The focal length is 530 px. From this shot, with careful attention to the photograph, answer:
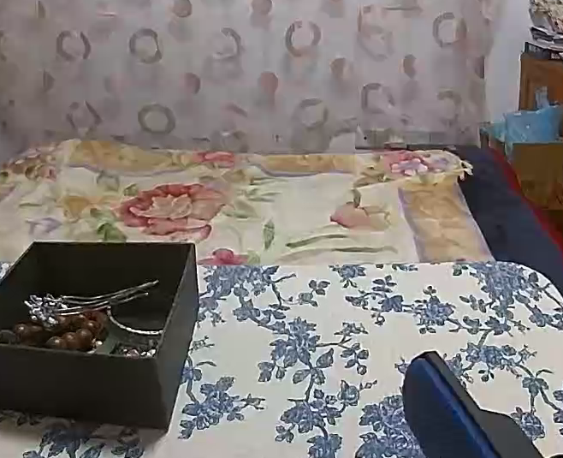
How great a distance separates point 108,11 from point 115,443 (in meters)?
2.08

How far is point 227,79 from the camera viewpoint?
212.1 centimetres

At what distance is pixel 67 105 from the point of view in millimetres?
2145

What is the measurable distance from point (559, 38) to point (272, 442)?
208.2 cm

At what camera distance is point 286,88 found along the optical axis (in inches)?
84.32

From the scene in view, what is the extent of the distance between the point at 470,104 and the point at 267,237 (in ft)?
4.67

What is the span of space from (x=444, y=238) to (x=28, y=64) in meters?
1.90

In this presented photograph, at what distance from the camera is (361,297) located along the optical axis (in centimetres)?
40.8

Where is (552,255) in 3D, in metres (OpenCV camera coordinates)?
(0.563, 0.057, 0.986)

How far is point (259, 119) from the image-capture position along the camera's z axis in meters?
2.20

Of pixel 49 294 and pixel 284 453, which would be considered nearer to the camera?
pixel 284 453

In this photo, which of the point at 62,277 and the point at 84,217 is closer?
the point at 62,277

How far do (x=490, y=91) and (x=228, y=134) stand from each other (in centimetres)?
117.5

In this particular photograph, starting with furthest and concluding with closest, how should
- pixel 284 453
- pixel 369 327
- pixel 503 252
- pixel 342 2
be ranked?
pixel 342 2, pixel 503 252, pixel 369 327, pixel 284 453

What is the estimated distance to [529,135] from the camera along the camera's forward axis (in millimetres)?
1749

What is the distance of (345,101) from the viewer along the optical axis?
216.2cm

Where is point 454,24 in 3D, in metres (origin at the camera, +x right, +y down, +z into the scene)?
(0.740, -0.821, 1.979)

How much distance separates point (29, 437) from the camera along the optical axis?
0.27 metres

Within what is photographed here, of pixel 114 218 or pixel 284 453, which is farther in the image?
pixel 114 218

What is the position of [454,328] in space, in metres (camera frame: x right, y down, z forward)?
(0.129, 0.072, 0.368)

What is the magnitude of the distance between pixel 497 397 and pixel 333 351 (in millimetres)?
117

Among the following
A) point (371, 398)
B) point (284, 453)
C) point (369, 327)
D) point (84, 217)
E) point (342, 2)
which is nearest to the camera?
point (284, 453)

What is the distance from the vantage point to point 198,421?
0.29m
